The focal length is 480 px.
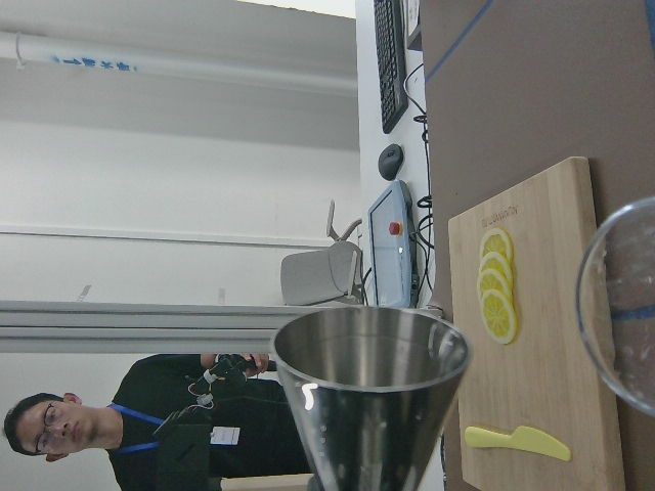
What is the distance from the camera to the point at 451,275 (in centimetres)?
63.1

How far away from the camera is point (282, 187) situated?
269.4 centimetres

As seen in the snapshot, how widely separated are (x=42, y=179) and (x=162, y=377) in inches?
55.25

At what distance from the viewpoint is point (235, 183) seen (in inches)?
104.05

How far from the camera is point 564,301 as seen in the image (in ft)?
1.396

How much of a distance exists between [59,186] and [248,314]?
227.6 centimetres

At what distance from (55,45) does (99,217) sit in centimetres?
83.4

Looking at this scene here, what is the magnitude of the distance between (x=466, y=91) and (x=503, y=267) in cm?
27.1

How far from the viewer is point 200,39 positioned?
7.636 ft

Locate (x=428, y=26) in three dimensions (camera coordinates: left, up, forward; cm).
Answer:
(-16.2, 36.0, 77.1)

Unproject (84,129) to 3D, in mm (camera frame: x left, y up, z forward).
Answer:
(1297, 634, 2532)

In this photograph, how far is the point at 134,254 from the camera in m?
2.464

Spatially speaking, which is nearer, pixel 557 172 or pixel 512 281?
pixel 557 172

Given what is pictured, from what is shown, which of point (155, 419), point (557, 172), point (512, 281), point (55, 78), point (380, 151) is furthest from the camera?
point (55, 78)

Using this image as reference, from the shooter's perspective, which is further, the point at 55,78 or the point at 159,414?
the point at 55,78

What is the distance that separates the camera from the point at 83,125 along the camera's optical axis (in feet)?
8.313

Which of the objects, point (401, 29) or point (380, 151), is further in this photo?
point (380, 151)

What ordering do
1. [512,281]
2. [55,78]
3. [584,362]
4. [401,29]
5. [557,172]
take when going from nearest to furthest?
[584,362] < [557,172] < [512,281] < [401,29] < [55,78]

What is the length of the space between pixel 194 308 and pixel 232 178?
2124mm

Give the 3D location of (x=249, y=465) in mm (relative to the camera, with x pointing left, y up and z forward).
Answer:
(260, -718, 1567)

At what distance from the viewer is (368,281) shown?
1299 millimetres

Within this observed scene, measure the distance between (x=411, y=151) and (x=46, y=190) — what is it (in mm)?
2126

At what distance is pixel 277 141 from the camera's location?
8.987ft
